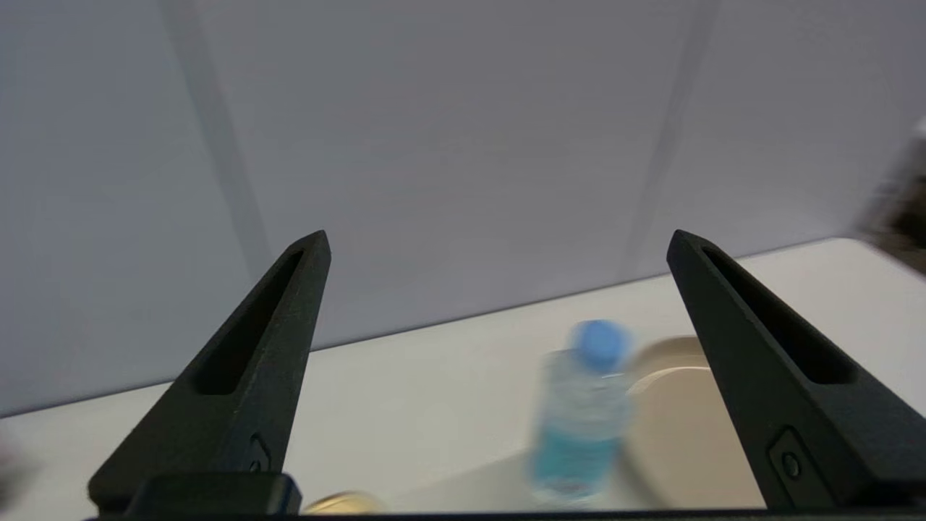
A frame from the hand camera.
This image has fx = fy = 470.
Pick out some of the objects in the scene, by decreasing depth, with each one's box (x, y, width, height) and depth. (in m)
1. beige round plate: [626, 336, 139, 173], 0.422 m
2. clear plastic bottle: [530, 321, 101, 184], 0.294 m

